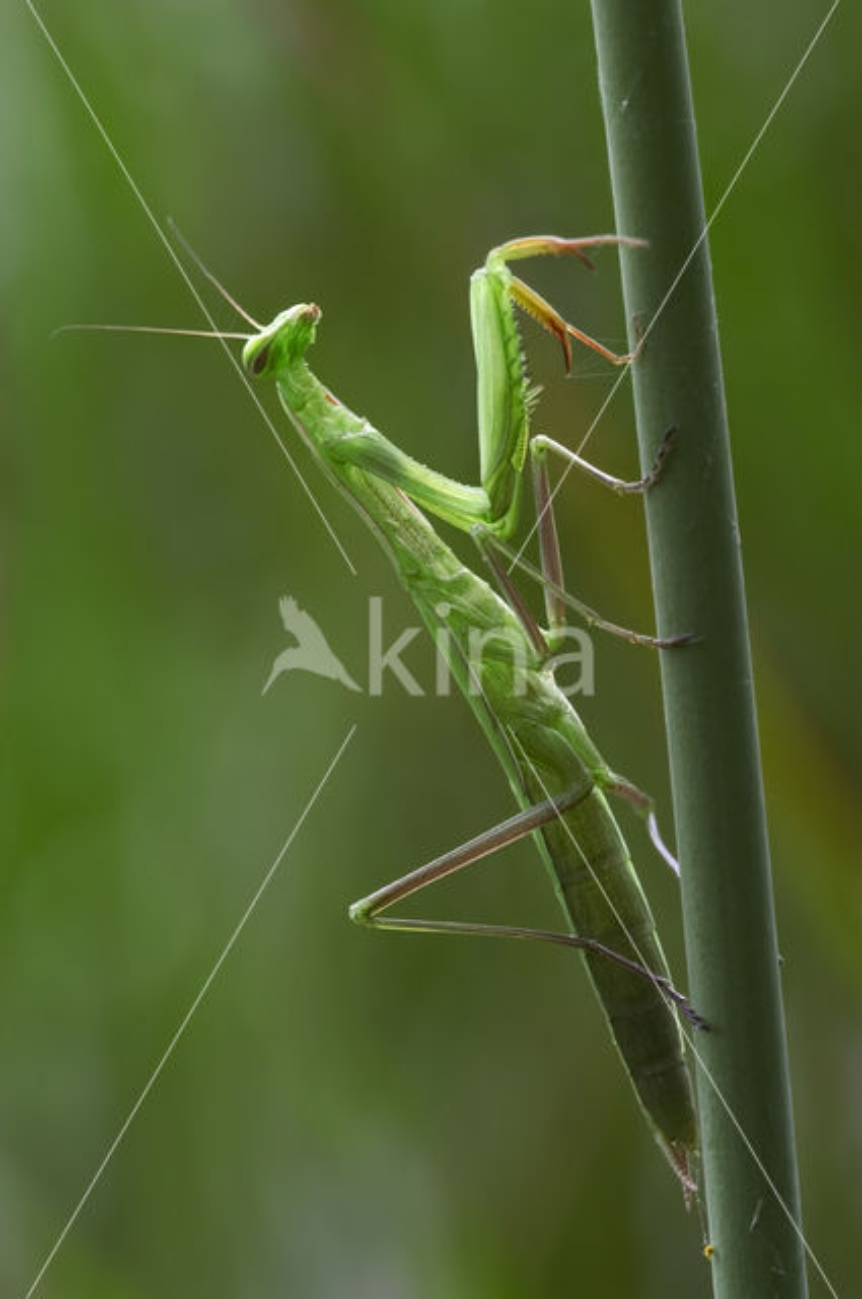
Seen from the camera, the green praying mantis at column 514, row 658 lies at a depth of 0.150 m.
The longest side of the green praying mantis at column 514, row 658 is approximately 0.072 m.
